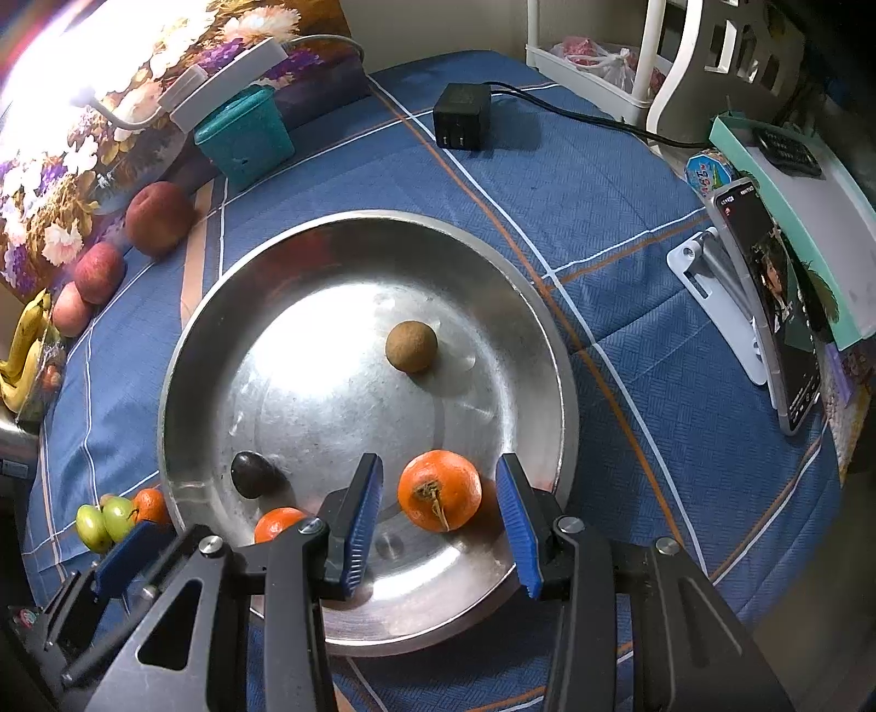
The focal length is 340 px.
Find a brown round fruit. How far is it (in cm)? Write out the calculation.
Position in the image: (412, 346)
Edges: (388, 334), (436, 358)
Apparent size = sqrt((436 - 388)^2 + (358 - 334)^2) = 54 px
Physical size: about 2.6 cm
Distance = focal length * physical size / apparent size = 340 * 2.6 / 54 = 16.4 cm
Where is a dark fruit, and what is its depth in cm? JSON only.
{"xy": [253, 474], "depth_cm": 15.1}
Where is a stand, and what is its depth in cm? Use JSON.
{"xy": [719, 306], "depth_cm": 16.0}
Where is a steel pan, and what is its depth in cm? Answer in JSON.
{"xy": [564, 394], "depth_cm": 13.1}
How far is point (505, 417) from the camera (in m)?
0.160
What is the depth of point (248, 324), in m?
0.189
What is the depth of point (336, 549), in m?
0.070
